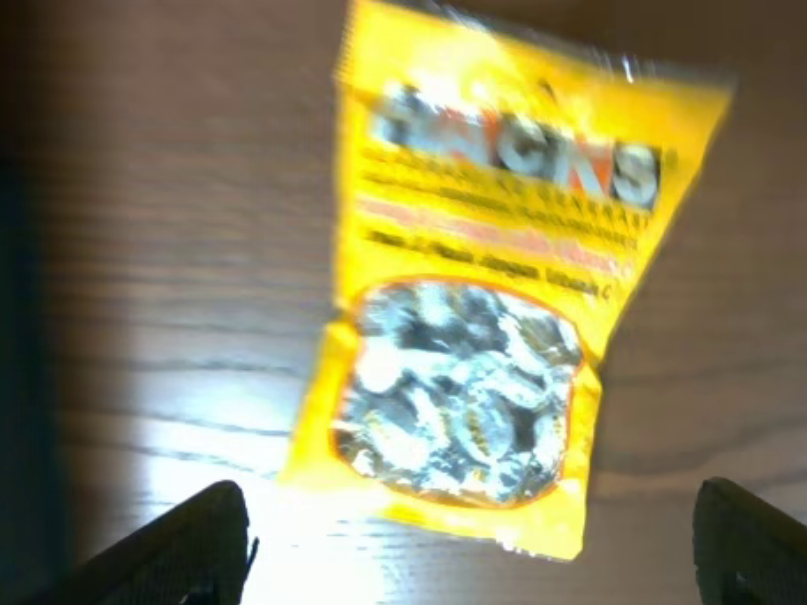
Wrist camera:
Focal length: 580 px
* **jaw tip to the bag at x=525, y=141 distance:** 114 millimeters
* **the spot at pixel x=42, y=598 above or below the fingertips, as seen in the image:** below
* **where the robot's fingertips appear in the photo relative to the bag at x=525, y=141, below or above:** below
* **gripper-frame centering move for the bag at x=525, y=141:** right: 18 millimeters / up: 48 millimeters
